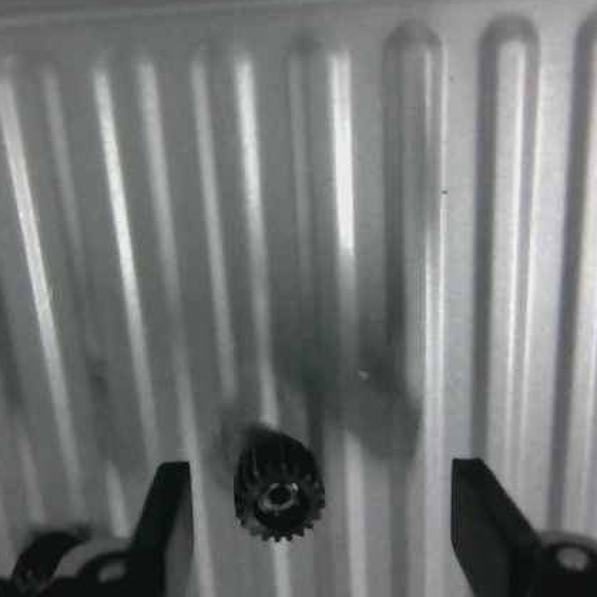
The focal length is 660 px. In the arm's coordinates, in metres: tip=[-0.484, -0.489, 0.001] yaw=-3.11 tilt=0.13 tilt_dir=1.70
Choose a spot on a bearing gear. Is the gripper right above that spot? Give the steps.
Bearing gear: pixel (279, 492)
Going straight down, the gripper lands at: (321, 498)
Gap right in the picture ≈ -0.010 m
Gap up in the picture ≈ 0.002 m
Picture right, in the arm's axes = (cos(yaw), sin(yaw)) = (cos(-3.11), sin(-3.11)) = (-1.000, -0.032)
Picture up, in the arm's axes = (-sin(yaw), cos(yaw)) = (0.032, -1.000)
Move = gap right * picture right + gap up * picture up = -0.010 * (-1.000, -0.032) + 0.002 * (0.032, -1.000) = (0.010, -0.002) m
Goal = tip + move = (-0.484, -0.489) + (0.010, -0.002) = (-0.474, -0.491) m
Distance to move = sqrt(0.010^2 + (-0.002)^2) = 0.010 m
Lined up (within 0.02 m)? 0.010 < 0.02, so yes
